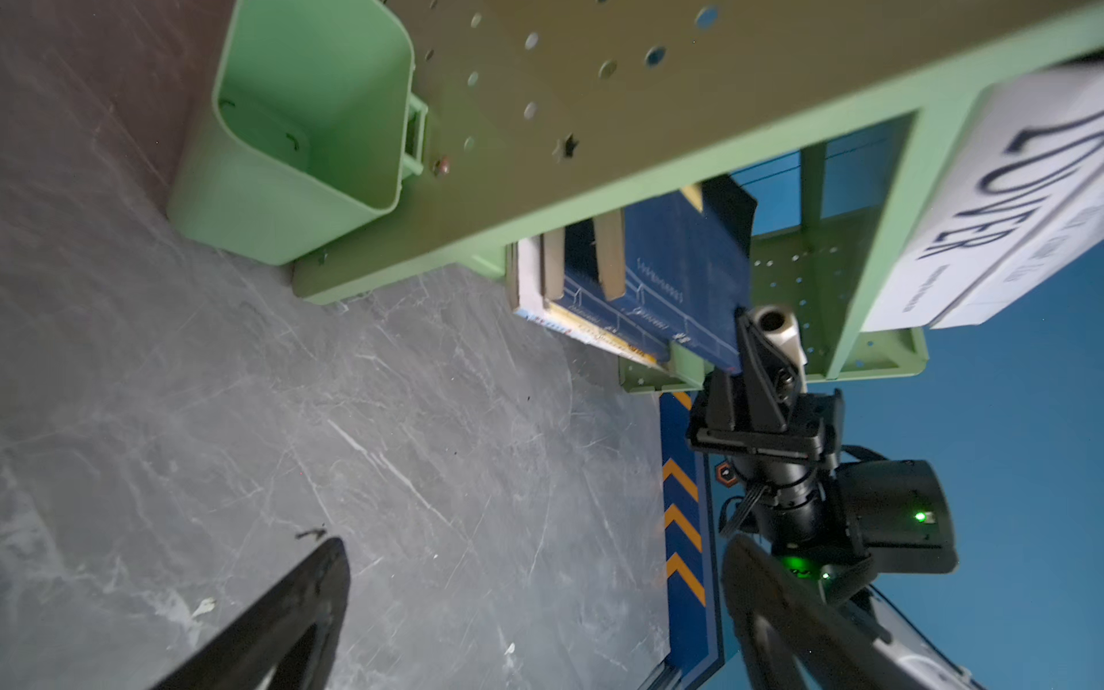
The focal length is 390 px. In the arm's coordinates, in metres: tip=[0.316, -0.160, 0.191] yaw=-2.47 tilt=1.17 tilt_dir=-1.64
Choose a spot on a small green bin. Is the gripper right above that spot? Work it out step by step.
Small green bin: at (308, 121)
Spot straight below the gripper: (227, 509)
Offset right in the image: about -0.009 m (measured parallel to the ground, though from here the point appears right of the landing spot)
Offset up in the image: about 0.193 m
Image right, in the arm's axes = (cos(yaw), sin(yaw)) = (cos(-2.47), sin(-2.47)) = (-0.783, -0.622)
Image up, in the arm's axes = (-sin(yaw), cos(yaw)) = (0.622, -0.783)
Move = offset right * image right + offset up * image up = -0.009 * (-0.783, -0.622) + 0.193 * (0.622, -0.783) = (0.127, -0.146) m
Target = tip + move = (0.316, -0.160) + (0.127, -0.146) = (0.443, -0.306) m
Length of the move = sqrt(0.127^2 + (-0.146)^2) = 0.194 m
Lined up (within 0.02 m)? 0.194 >= 0.02, so no
